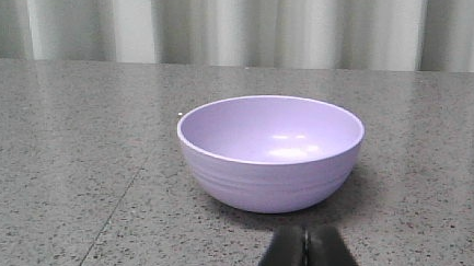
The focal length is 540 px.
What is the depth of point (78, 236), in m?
0.355
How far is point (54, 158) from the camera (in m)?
0.466
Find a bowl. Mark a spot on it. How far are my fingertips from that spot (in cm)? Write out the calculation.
Where the fingertips would meet: pixel (309, 265), depth: about 12.0 cm
Bowl: pixel (268, 153), depth: about 44.3 cm
Ahead = object depth - fingertip depth = 44.3 - 12.0 = 32.3 cm
Right of the fingertips: about -3.3 cm
Down from the fingertips: about -1.1 cm
Straight-line distance = sqrt(ahead^2 + right^2 + down^2) = sqrt(32.3^2 + (-3.3)^2 + (-1.1)^2) = 32.5 cm
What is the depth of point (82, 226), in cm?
36.7
